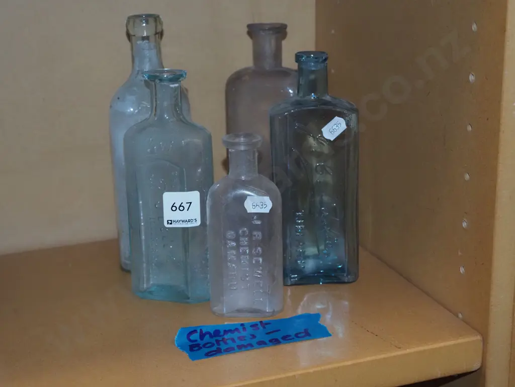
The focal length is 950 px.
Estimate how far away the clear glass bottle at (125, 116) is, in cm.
73.4
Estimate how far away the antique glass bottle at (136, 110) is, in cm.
73.4
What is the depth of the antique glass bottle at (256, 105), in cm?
76.6
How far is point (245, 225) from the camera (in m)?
0.628
